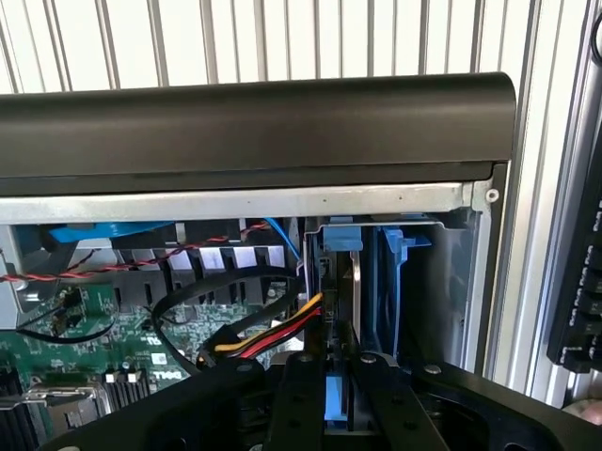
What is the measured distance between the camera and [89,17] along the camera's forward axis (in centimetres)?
28.4

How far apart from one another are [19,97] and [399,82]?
14.4 centimetres

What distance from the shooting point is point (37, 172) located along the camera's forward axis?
0.139 meters

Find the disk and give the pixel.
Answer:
(340,399)

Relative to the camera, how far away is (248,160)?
13.4cm

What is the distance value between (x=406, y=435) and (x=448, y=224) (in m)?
0.101

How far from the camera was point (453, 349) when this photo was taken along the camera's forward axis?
0.582 ft

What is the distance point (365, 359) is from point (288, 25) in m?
0.263

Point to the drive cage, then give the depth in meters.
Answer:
[442,272], 0.196 meters

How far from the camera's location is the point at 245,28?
28.5 centimetres

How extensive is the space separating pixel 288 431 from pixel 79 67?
0.329m

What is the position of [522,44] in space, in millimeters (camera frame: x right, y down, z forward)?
(170, -142, 280)

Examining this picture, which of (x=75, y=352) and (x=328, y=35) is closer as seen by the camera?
(x=328, y=35)

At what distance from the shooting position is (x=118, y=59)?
292 mm

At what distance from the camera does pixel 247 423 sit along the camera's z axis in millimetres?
102

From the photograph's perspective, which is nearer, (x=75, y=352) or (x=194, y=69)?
(x=194, y=69)

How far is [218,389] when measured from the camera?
9.3cm

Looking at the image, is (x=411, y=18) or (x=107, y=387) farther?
(x=107, y=387)

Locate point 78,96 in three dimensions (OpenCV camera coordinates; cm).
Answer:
(-8.4, -5.1, 13.9)
